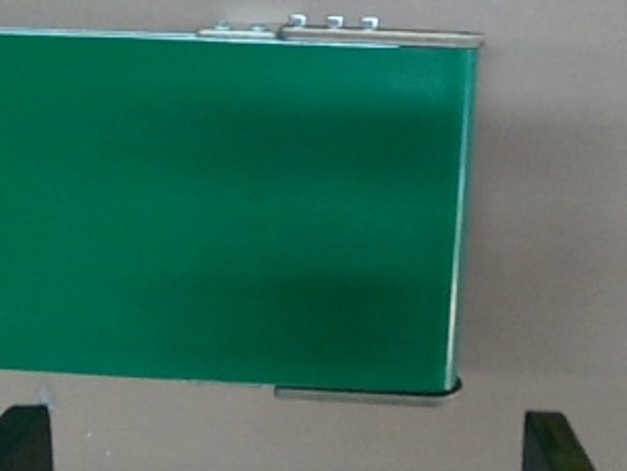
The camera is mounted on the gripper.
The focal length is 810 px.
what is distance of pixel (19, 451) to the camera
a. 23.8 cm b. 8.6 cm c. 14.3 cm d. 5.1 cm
c
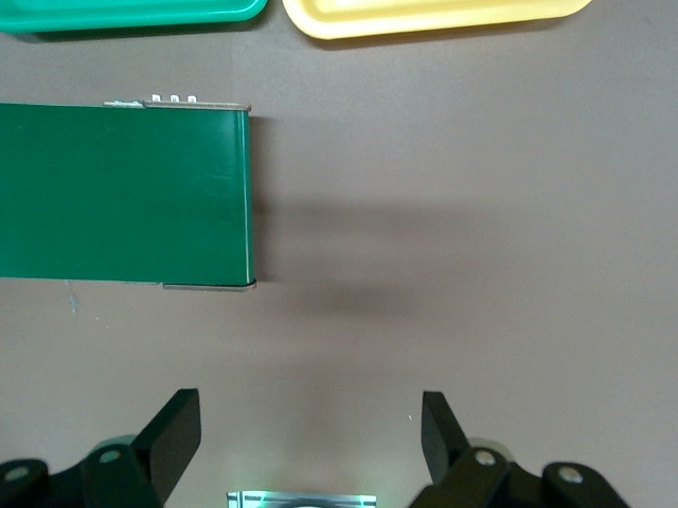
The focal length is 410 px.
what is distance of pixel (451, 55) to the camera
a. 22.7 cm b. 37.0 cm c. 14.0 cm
b
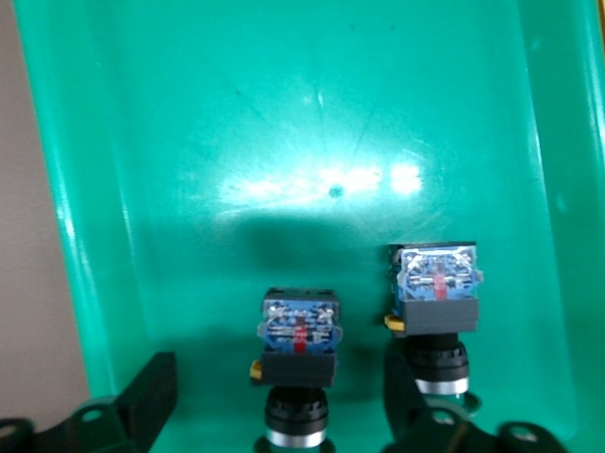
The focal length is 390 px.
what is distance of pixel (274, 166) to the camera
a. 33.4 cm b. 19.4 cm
b
